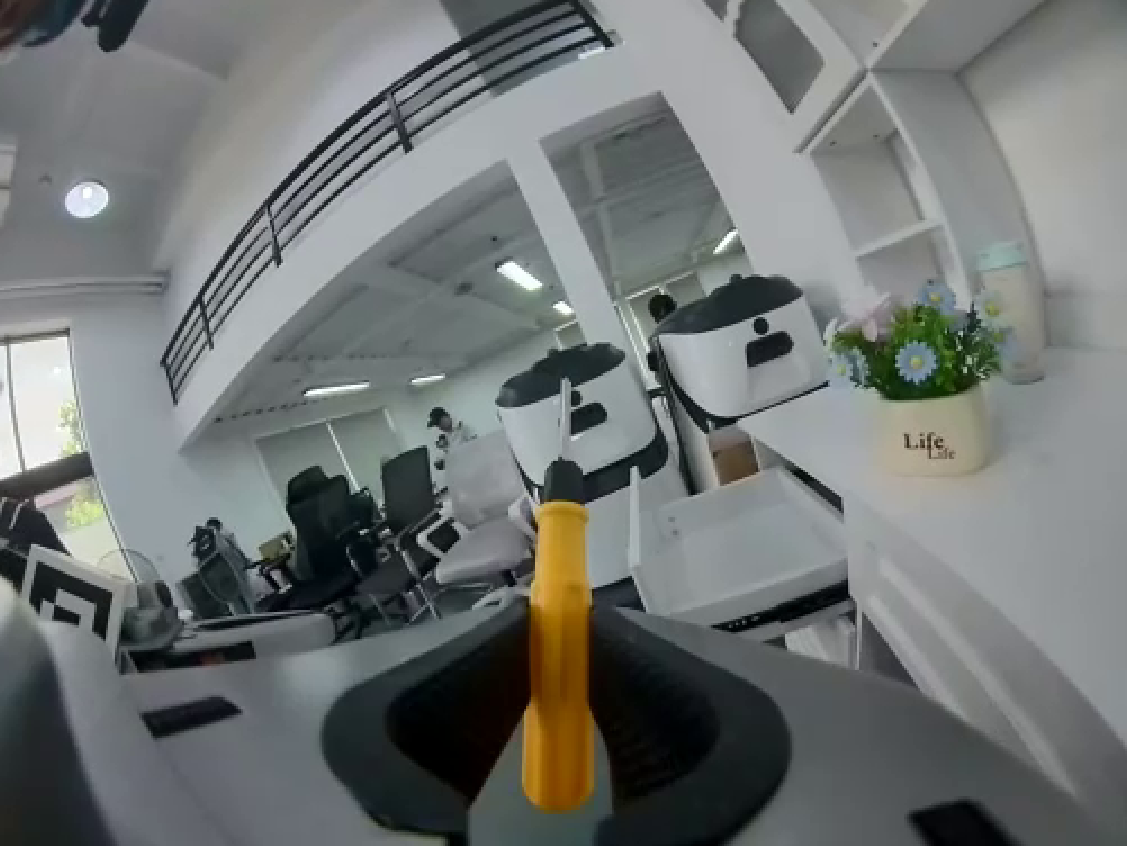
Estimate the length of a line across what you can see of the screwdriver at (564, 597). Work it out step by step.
Real size ≈ 2.0 cm
Edge pixels: (529, 597), (590, 597)
Size in pixels = 590 - 529 = 61 px
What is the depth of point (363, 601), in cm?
195.9
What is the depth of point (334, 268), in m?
2.016
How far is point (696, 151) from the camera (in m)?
2.512
